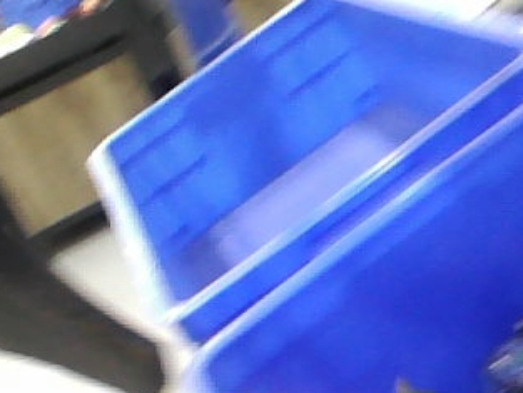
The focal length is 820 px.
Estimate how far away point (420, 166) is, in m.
0.548
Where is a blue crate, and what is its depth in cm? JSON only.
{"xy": [266, 158], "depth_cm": 95.0}
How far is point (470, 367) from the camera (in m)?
0.552
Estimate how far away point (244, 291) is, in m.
0.543
